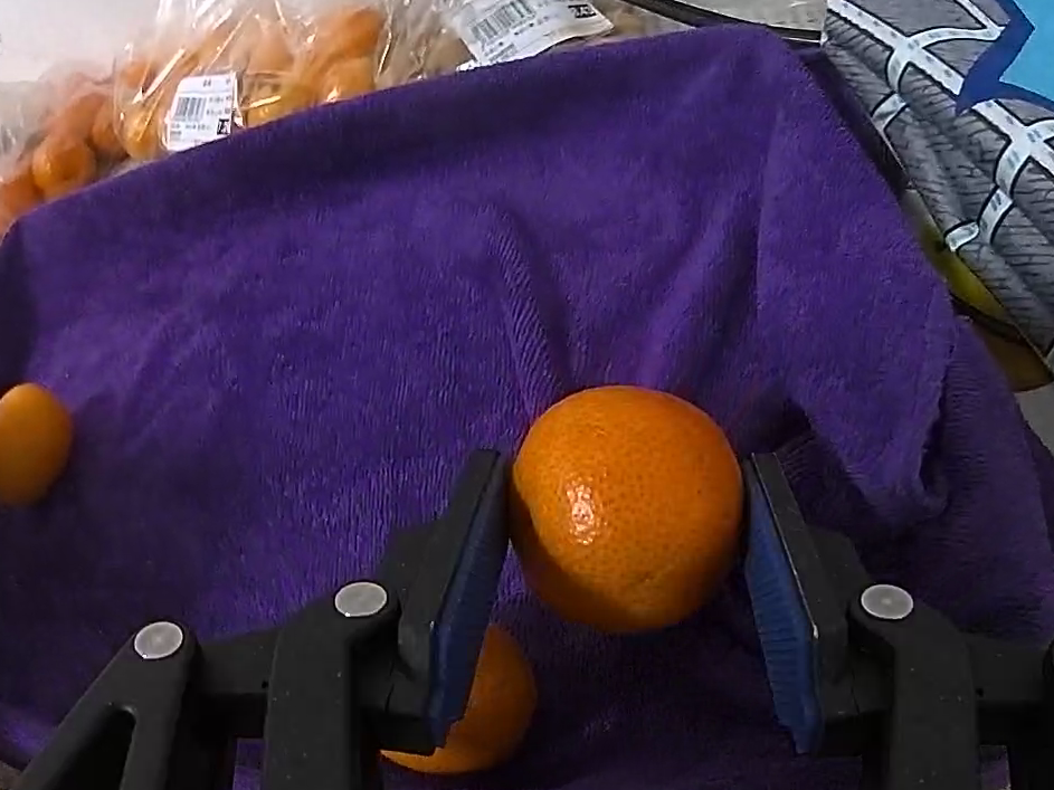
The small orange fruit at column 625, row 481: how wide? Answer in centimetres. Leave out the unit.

3.7

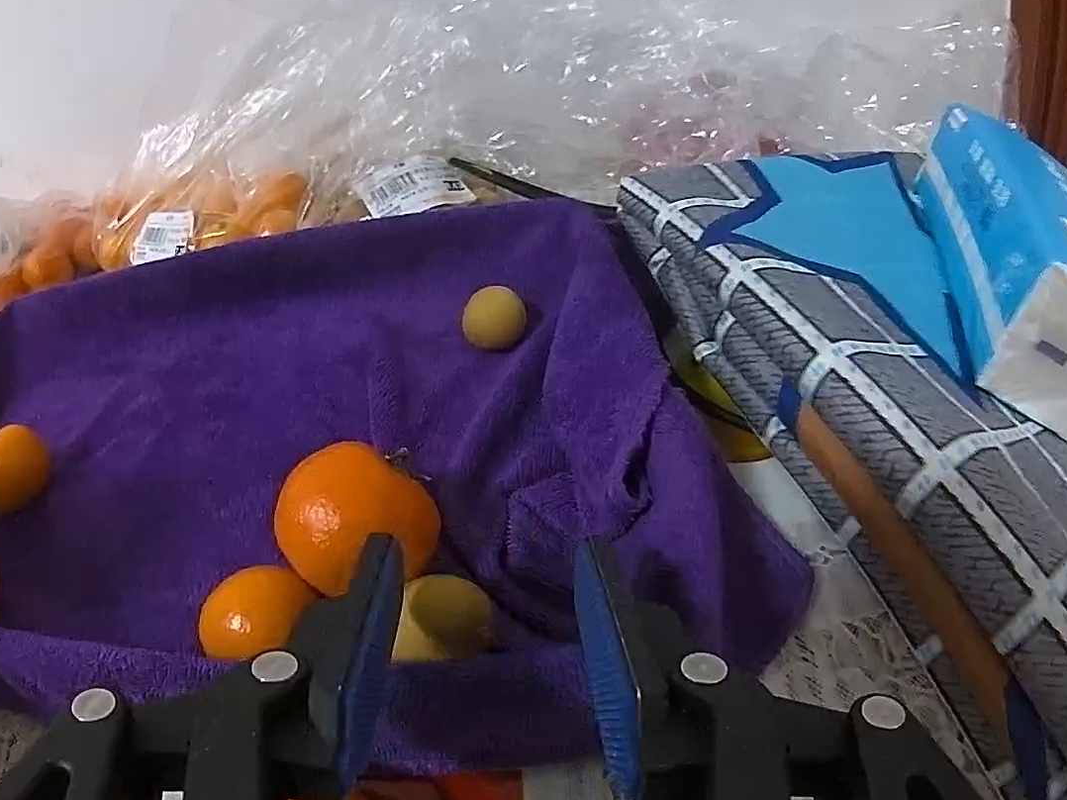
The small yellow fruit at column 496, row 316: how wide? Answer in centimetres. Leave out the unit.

2.4

